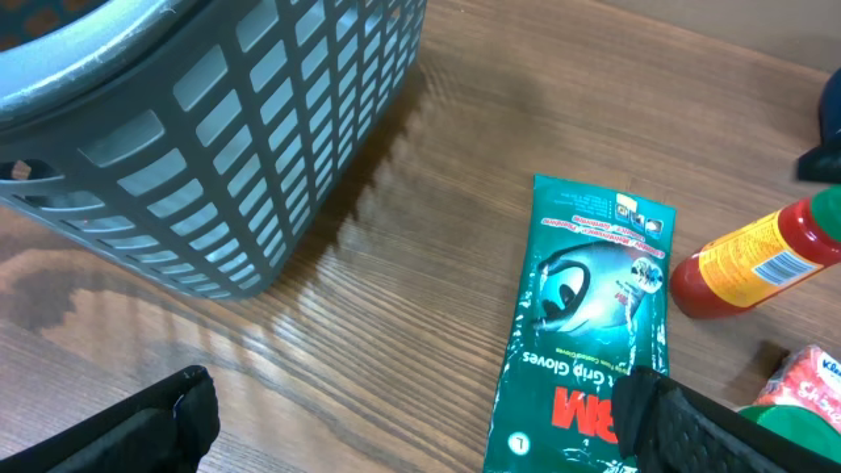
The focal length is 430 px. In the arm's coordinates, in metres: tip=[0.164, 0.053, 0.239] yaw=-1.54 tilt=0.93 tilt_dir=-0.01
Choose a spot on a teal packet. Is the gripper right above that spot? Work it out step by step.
Teal packet: pixel (588, 326)
Spot straight below the gripper: (398, 436)
Error right in the image ≈ 0.156 m
Error up in the image ≈ 0.085 m
Image right, in the arm's axes = (cos(yaw), sin(yaw)) = (cos(-1.54), sin(-1.54)) = (0.031, -1.000)
Image up, in the arm's axes = (-sin(yaw), cos(yaw)) = (1.000, 0.031)
Move = error right × image right + error up × image up = 0.156 × (0.031, -1.000) + 0.085 × (1.000, 0.031) = (0.090, -0.153) m
New position = tip + move = (0.164, 0.053) + (0.090, -0.153) = (0.254, -0.100) m
Length of the move = √(0.090² + (-0.153)²) = 0.178 m
Lined up (within 0.02 m)? 0.178 ≥ 0.02, so no
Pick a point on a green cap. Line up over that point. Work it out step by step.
Green cap: pixel (790, 421)
Spot straight below the gripper: (398, 436)
Error right in the image ≈ 0.245 m
Error up in the image ≈ 0.008 m
Image right, in the arm's axes = (cos(yaw), sin(yaw)) = (cos(-1.54), sin(-1.54)) = (0.031, -1.000)
Image up, in the arm's axes = (-sin(yaw), cos(yaw)) = (1.000, 0.031)
Move = error right × image right + error up × image up = 0.245 × (0.031, -1.000) + 0.008 × (1.000, 0.031) = (0.016, -0.245) m
New position = tip + move = (0.164, 0.053) + (0.016, -0.245) = (0.180, -0.192) m
Length of the move = √(0.016² + (-0.245)²) = 0.246 m
Lined up before moving (within 0.02 m)? 0.246 ≥ 0.02, so no
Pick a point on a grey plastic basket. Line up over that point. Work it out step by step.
Grey plastic basket: pixel (188, 117)
Spot straight below the gripper: (398, 436)
Error right in the image ≈ -0.087 m
Error up in the image ≈ 0.101 m
Image right, in the arm's axes = (cos(yaw), sin(yaw)) = (cos(-1.54), sin(-1.54)) = (0.031, -1.000)
Image up, in the arm's axes = (-sin(yaw), cos(yaw)) = (1.000, 0.031)
Move = error right × image right + error up × image up = -0.087 × (0.031, -1.000) + 0.101 × (1.000, 0.031) = (0.098, 0.090) m
New position = tip + move = (0.164, 0.053) + (0.098, 0.090) = (0.262, 0.143) m
Length of the move = √(0.098² + 0.090²) = 0.133 m
Lined up before moving (within 0.02 m)? 0.133 ≥ 0.02, so no
